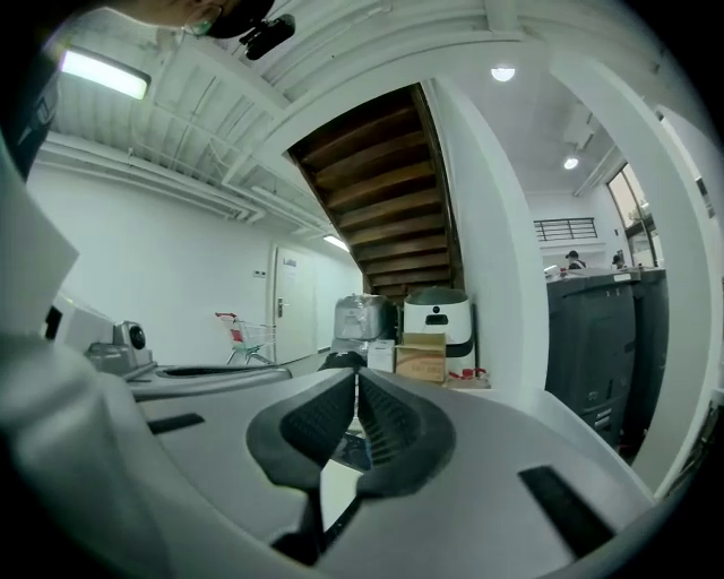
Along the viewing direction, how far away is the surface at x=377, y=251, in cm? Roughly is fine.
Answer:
221 centimetres
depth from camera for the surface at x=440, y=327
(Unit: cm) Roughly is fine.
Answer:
114 centimetres
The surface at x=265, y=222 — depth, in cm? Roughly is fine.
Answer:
253 centimetres
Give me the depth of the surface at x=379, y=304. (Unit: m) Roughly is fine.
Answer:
1.63 metres
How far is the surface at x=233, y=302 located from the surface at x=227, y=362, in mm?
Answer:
805 millimetres
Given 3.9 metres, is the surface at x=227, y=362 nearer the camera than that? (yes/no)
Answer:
Yes
